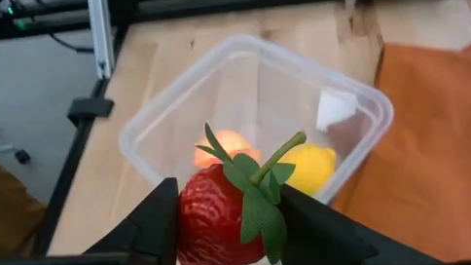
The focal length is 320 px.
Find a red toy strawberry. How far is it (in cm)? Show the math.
Location: (232, 224)
Edge pixels: (184, 188), (277, 207)
Size in pixels = √((277 - 184)² + (207 - 188)²) = 95 px
Physical size ≈ 2.8 cm
Distance = focal length · physical size / size in pixels = 320 · 2.8 / 95 = 9.4 cm
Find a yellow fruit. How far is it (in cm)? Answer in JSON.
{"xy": [312, 158], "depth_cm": 25.3}
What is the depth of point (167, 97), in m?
0.29
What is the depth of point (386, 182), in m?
0.25
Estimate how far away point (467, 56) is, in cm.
28.5
